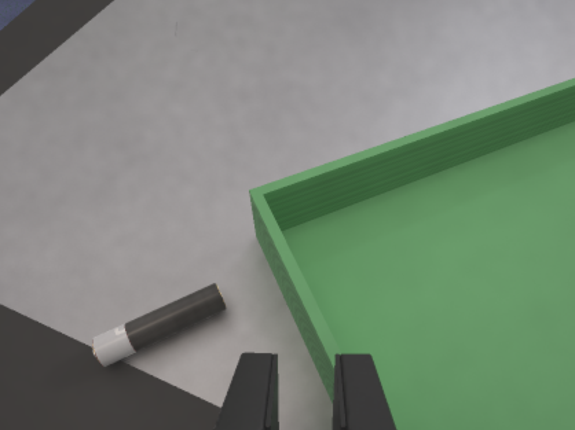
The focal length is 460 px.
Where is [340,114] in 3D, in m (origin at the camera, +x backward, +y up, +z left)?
(-0.226, 0.050, -0.026)

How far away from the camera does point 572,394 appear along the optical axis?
0.485 feet

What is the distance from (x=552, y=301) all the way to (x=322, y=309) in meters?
0.086

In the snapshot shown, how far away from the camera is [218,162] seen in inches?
8.29

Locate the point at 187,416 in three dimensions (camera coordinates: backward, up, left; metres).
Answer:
(-0.152, -0.065, 0.032)

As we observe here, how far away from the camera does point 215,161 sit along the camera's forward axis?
0.211 meters

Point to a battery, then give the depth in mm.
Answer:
(157,324), 158 mm

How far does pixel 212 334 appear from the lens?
0.166 meters

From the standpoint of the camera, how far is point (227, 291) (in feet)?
0.575

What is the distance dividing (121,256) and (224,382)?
0.216 ft

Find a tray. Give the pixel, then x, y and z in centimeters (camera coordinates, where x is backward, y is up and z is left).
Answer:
(555, 293), at (-16.8, -3.0, -10.1)

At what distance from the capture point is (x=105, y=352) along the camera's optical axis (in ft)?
0.507

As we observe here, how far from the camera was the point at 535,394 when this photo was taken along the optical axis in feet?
0.487

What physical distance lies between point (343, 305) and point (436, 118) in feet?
0.368

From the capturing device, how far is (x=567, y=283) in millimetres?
170

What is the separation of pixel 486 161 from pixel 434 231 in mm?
48
